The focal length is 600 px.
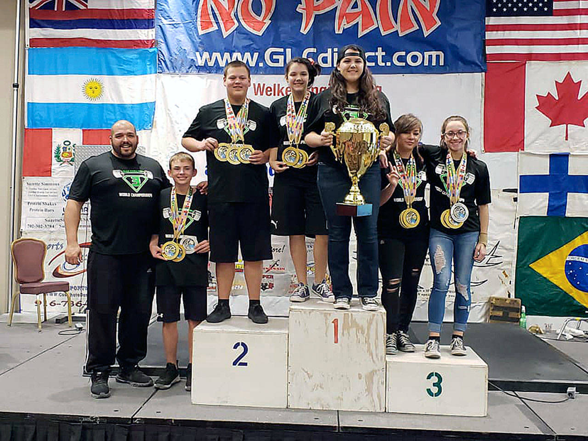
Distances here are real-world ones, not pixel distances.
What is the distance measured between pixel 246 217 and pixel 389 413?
133 centimetres

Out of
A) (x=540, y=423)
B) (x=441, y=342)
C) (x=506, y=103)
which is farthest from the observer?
(x=506, y=103)

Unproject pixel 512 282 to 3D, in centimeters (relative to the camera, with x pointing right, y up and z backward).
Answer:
(204, -58, -558)

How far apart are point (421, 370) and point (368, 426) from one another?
46 centimetres

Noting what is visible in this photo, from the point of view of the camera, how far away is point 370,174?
320cm

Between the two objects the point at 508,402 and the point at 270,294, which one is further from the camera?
the point at 270,294

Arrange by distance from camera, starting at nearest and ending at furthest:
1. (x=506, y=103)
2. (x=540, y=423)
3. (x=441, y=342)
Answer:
(x=540, y=423)
(x=441, y=342)
(x=506, y=103)

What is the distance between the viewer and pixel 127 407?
3182mm

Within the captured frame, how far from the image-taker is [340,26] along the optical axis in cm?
566

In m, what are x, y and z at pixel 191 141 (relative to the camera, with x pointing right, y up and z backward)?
(-0.59, 0.45, -3.43)

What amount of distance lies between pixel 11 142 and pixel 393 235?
432 cm

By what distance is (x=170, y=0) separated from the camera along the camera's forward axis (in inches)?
226

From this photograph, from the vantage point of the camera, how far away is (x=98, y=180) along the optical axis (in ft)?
11.2

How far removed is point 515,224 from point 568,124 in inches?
40.7

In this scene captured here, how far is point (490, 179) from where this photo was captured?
18.3 feet

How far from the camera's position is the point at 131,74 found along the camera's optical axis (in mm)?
5785

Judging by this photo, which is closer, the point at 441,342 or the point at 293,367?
the point at 293,367

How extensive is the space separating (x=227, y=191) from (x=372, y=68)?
111 inches

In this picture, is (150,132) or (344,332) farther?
(150,132)

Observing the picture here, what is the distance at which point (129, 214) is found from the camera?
11.2 ft

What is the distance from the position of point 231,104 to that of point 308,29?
8.35 ft

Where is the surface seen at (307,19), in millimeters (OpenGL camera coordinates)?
(125, 1908, -5672)

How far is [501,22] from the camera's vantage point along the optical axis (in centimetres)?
555
